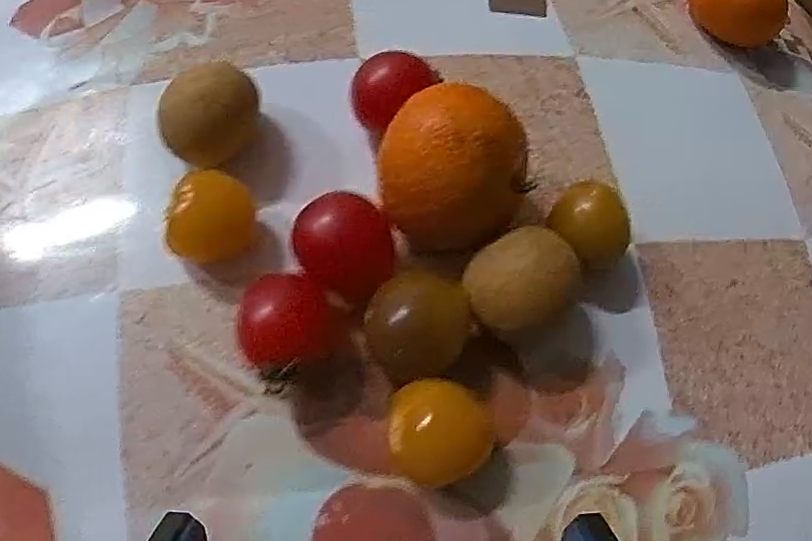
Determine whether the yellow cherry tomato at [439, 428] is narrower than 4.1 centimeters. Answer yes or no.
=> yes
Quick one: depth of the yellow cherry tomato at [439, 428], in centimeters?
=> Somewhere near 11.9 centimeters.
